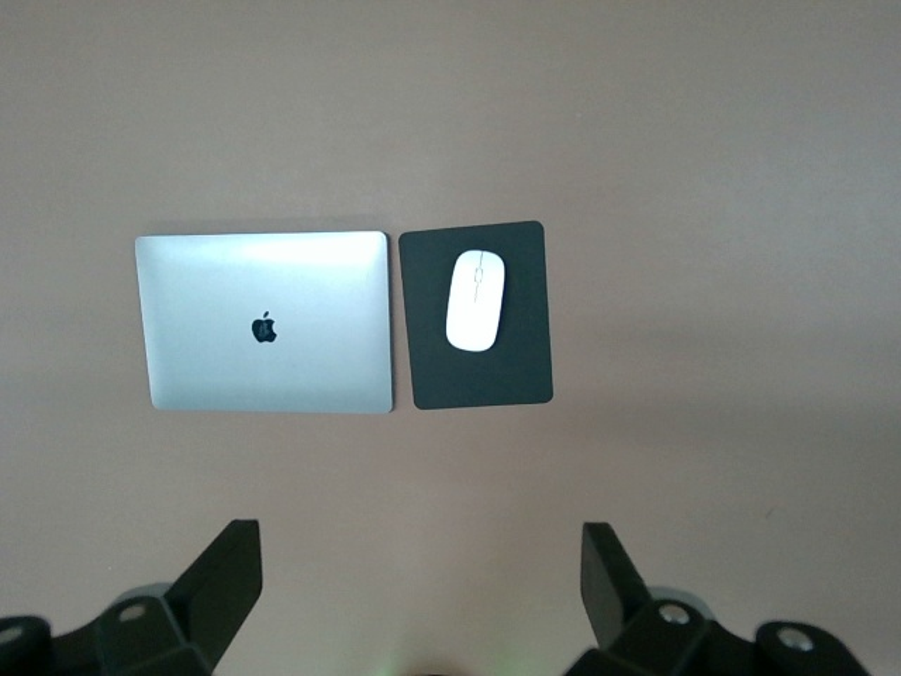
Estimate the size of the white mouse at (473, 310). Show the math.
True span ≈ 11.1 cm
Edges: (468, 349), (482, 250)
Span in pixels = √((482 - 468)² + (349 - 250)²) = 100 px
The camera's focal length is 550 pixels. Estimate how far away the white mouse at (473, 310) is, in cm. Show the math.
Depth = focal length · true span / span in pixels = 550 · 11.1 / 100 = 61.0 cm
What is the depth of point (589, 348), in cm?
62.3
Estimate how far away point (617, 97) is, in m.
0.579
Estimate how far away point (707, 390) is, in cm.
61.9
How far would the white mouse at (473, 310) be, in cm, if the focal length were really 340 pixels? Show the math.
Depth = focal length · true span / span in pixels = 340 · 11.1 / 100 = 37.7 cm
